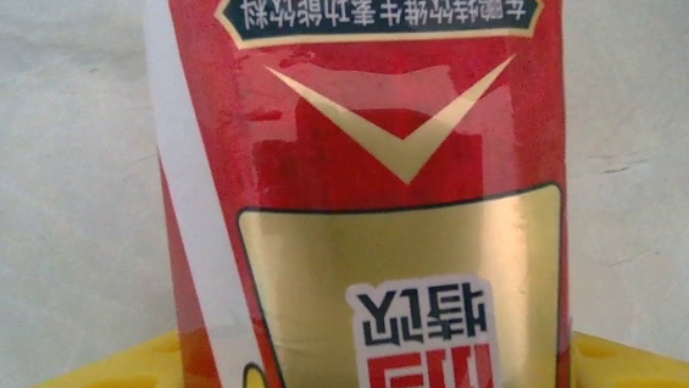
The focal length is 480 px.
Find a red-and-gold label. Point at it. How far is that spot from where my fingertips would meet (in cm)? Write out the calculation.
Where the fingertips would meet: pixel (387, 352), depth: about 9.3 cm
Red-and-gold label: pixel (378, 182), depth: about 5.9 cm
Forward = object depth - fingertip depth = 5.9 - 9.3 = -3.4 cm
Right of the fingertips: about -0.1 cm
Down from the fingertips: about -3.4 cm
Total distance = sqrt(forward^2 + right^2 + down^2) = sqrt((-3.4)^2 + (-0.1)^2 + (-3.4)^2) = 4.8 cm
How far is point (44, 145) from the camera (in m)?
0.107
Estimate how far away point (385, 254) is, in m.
0.059
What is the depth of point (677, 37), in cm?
15.2
